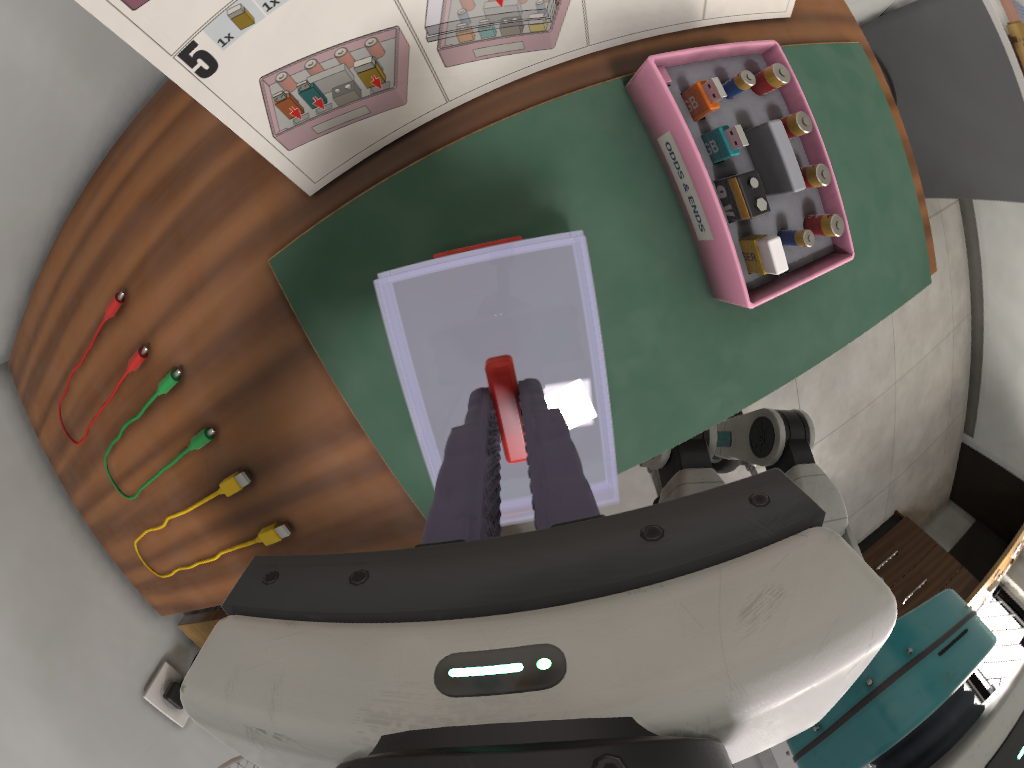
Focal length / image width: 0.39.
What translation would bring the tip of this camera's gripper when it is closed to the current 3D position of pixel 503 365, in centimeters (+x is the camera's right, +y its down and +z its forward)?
(-0.2, -1.9, -2.1)

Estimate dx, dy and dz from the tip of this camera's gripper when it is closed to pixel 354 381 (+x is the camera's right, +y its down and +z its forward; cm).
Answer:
(-10.6, -1.2, 4.8)

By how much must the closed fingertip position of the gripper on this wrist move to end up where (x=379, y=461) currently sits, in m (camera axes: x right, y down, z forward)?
(-0.100, 0.049, 0.080)

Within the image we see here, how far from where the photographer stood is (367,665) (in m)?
0.048

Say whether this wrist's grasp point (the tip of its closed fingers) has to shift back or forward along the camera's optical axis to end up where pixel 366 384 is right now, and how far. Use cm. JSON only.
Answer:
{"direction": "forward", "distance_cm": 4.9}

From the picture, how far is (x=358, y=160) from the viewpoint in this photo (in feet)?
0.701

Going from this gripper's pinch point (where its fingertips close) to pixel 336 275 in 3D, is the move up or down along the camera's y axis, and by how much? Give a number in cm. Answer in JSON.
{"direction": "up", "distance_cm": 8.1}

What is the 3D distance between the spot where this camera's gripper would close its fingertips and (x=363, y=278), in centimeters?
12.5

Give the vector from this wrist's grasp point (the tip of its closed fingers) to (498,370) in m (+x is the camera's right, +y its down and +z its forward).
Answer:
(-0.005, -0.017, -0.021)

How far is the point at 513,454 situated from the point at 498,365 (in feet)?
0.158

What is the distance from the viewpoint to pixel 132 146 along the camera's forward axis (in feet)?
0.625

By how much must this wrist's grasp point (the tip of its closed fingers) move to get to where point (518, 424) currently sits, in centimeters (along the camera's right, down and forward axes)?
(0.5, 1.0, -1.2)

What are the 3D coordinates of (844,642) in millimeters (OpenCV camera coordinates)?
(47, 36, 33)

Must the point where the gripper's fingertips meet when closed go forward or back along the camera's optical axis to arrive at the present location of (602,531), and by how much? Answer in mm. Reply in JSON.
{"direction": "back", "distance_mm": 137}

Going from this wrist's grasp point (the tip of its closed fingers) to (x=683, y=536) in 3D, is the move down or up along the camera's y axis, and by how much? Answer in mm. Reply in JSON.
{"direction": "down", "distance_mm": 17}

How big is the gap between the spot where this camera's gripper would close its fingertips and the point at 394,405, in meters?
0.096

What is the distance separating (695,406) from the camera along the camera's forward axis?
10.58 inches

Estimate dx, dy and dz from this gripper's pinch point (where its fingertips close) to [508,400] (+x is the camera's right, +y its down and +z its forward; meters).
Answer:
(0.000, -0.003, -0.016)
